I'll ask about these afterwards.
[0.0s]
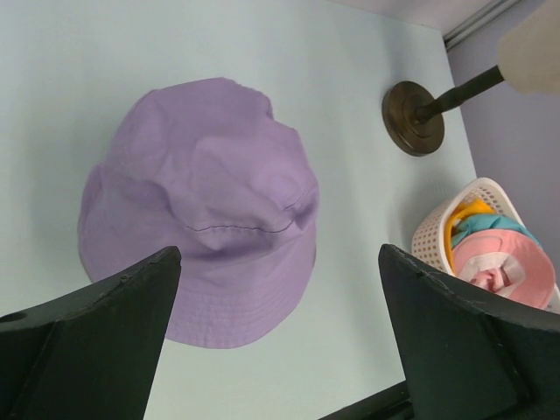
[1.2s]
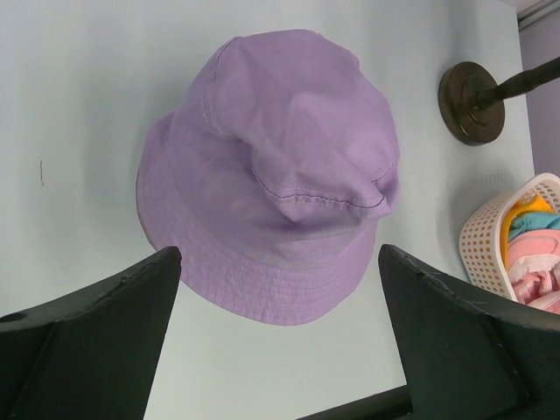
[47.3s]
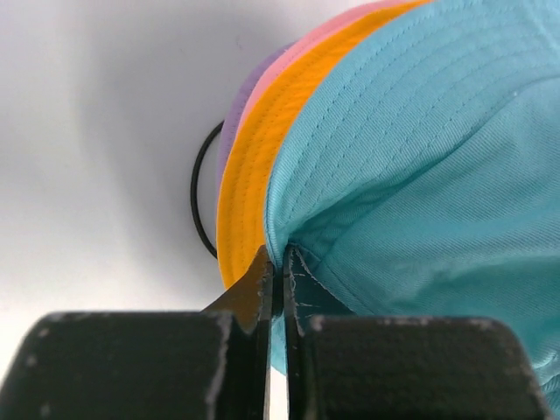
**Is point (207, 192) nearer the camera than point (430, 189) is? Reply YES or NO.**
NO.

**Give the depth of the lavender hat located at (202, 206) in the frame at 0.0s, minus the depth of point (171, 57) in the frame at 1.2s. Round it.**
-0.20 meters.

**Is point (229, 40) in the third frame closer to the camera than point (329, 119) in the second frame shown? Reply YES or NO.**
NO.

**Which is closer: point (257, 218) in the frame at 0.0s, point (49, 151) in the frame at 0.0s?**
Point (257, 218) in the frame at 0.0s.

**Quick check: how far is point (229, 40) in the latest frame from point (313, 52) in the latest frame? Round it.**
Around 0.17 meters.

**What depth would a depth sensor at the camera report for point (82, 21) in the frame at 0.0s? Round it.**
Around 0.44 meters.

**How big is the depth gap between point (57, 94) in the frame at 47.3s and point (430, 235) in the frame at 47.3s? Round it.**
Around 0.03 meters.

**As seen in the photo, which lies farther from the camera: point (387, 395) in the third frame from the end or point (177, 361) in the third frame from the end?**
Point (387, 395) in the third frame from the end.

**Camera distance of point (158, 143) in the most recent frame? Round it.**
Around 0.24 meters.

